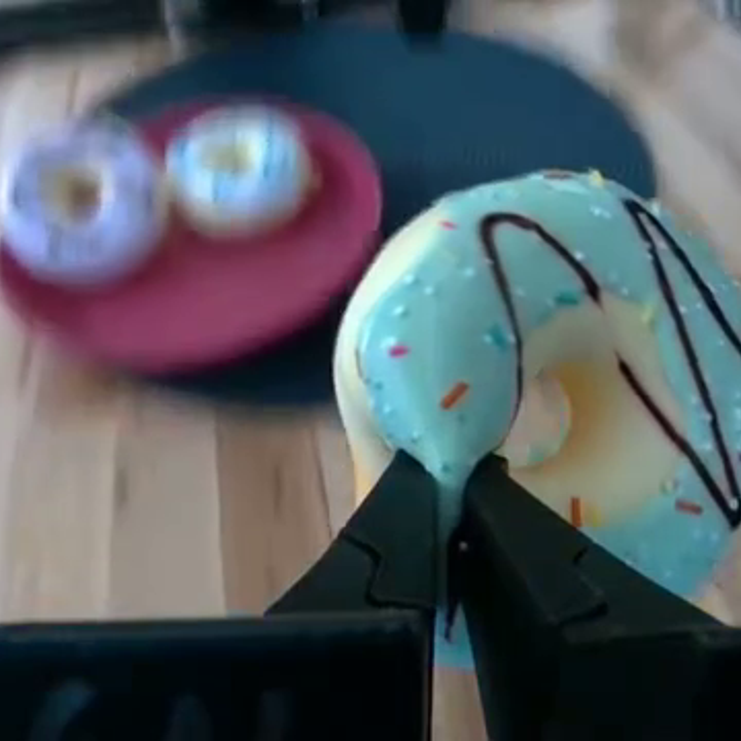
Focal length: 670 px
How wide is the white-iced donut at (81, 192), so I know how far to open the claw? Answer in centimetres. 7.4 centimetres
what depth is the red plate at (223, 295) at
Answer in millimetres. 338 millimetres
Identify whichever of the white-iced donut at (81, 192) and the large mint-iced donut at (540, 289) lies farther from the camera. The white-iced donut
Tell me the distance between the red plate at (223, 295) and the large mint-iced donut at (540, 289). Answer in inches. 9.9 inches
